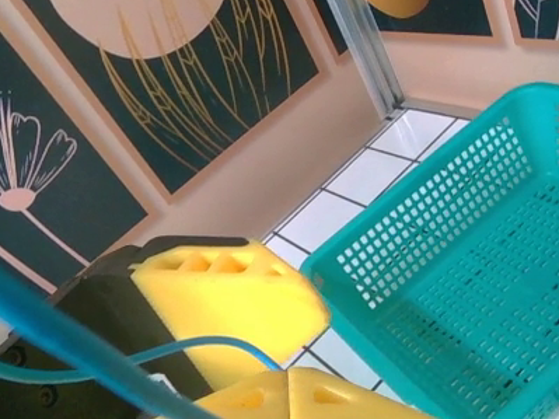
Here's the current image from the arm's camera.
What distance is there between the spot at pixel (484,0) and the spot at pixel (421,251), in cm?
About 32.7 cm apart.
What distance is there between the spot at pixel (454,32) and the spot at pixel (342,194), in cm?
About 27.0 cm apart.
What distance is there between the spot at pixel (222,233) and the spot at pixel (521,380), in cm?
About 50.0 cm apart.
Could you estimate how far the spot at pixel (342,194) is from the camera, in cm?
About 80.4 cm from the camera.
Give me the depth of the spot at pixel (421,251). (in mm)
Roughly 612 mm from the viewpoint.
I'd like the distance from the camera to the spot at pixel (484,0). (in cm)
Maybe 67.7 cm.
